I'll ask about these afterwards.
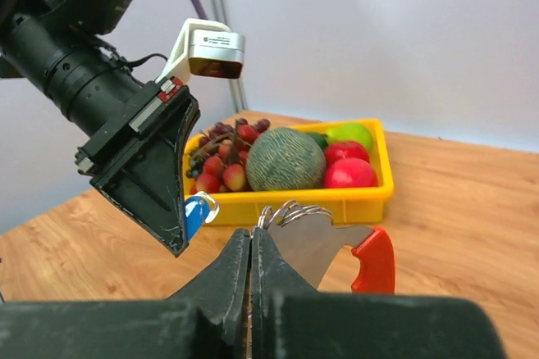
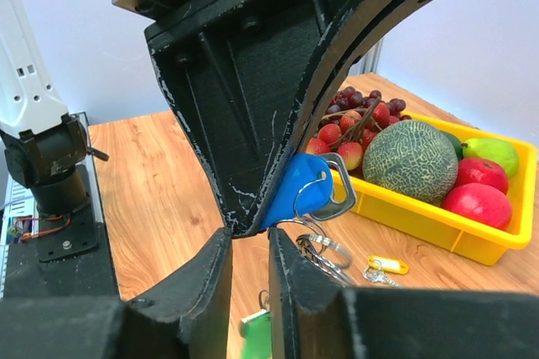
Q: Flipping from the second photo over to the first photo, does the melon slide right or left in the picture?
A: left
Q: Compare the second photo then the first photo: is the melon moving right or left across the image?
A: left
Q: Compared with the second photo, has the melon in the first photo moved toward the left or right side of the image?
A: left
